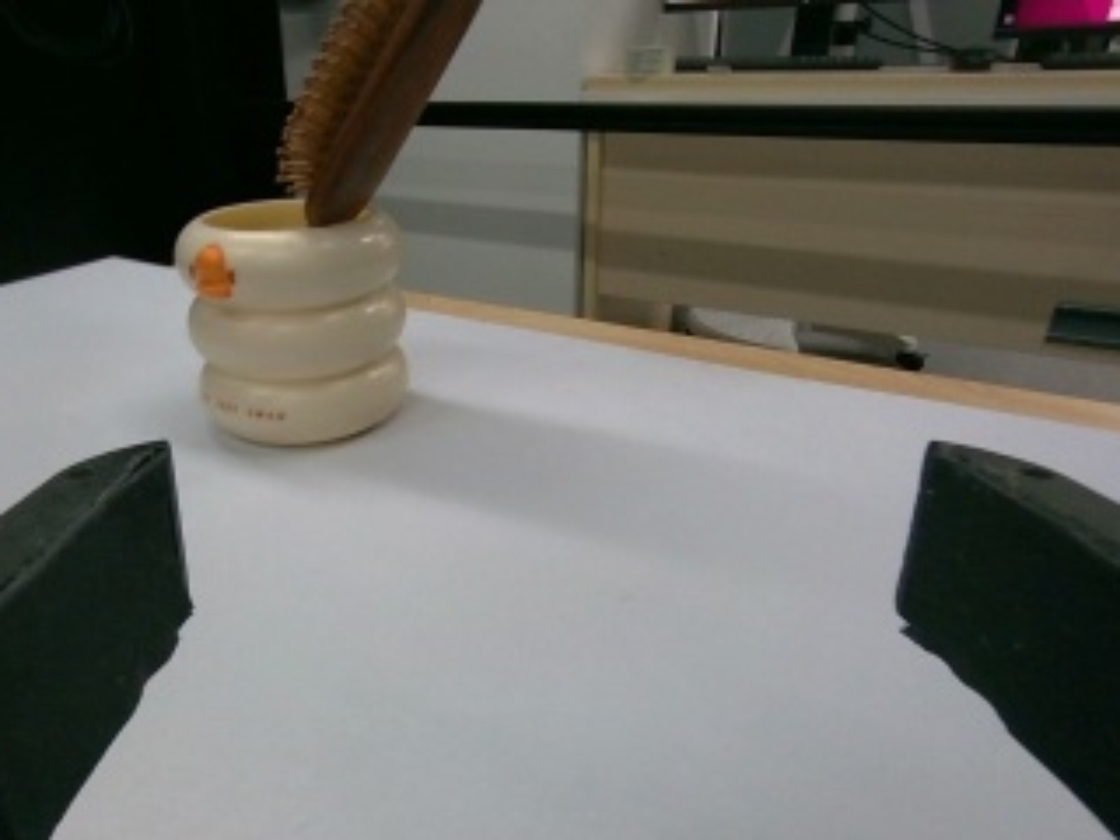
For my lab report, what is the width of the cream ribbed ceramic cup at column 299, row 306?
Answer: Roughly 0.097 metres.
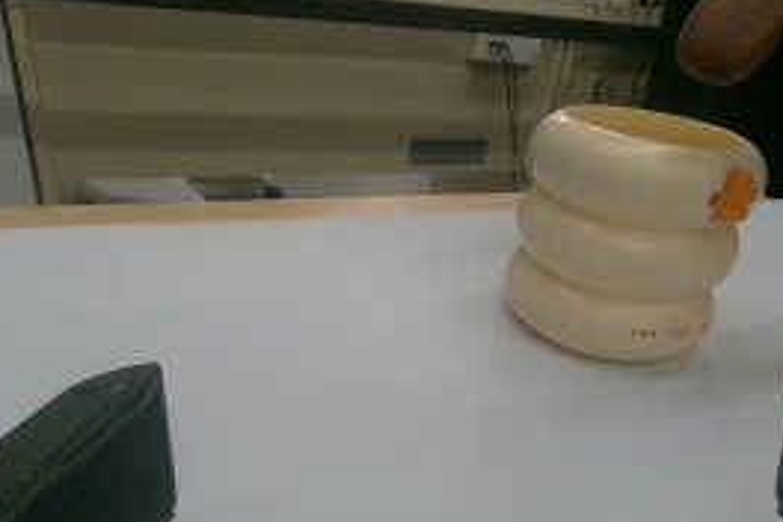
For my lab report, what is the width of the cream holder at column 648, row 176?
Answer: Roughly 0.097 metres.
